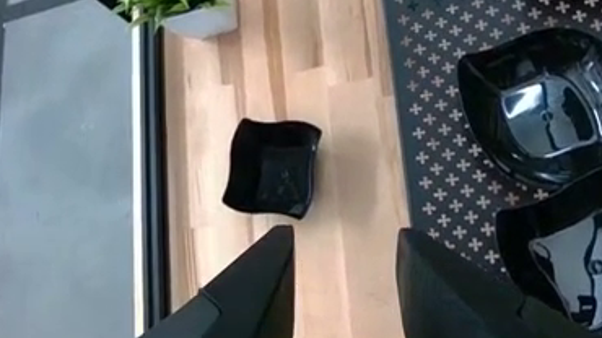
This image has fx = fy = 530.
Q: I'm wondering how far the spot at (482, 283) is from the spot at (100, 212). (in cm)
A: ~185.7 cm
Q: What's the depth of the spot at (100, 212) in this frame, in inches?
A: ~70.5 in
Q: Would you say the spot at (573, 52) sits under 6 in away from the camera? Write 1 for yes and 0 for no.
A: 0
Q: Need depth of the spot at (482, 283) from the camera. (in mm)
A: ~80 mm
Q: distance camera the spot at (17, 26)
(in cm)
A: ~213.9 cm
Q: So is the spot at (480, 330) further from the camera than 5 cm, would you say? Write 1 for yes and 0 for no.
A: 1
